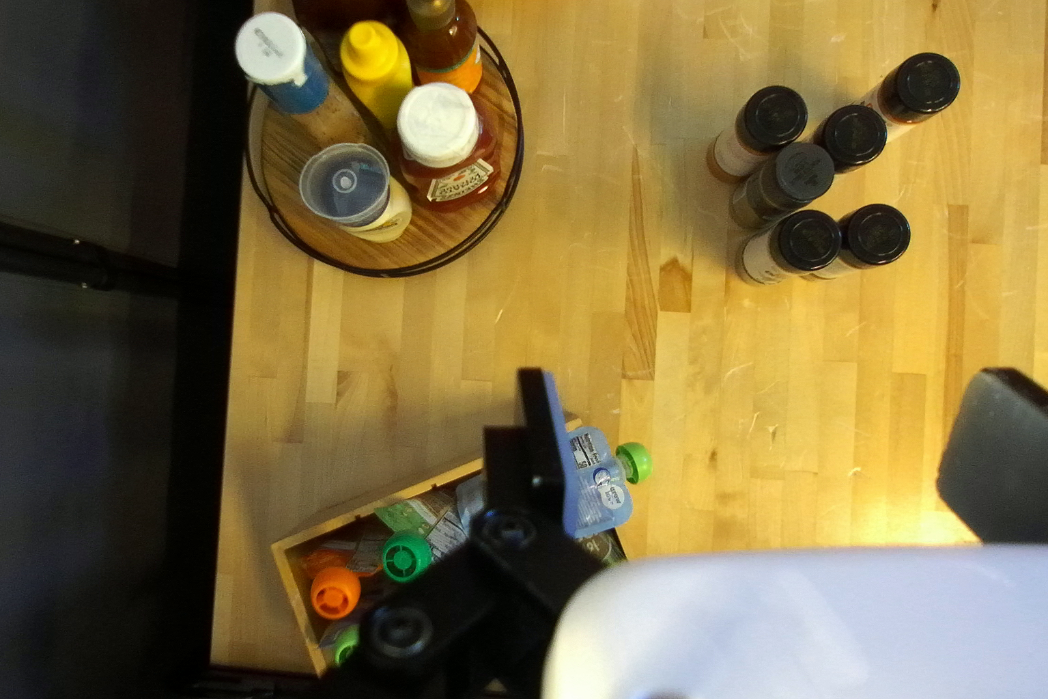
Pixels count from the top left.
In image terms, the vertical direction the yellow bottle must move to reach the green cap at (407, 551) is down.
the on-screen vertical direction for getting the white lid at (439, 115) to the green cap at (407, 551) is down
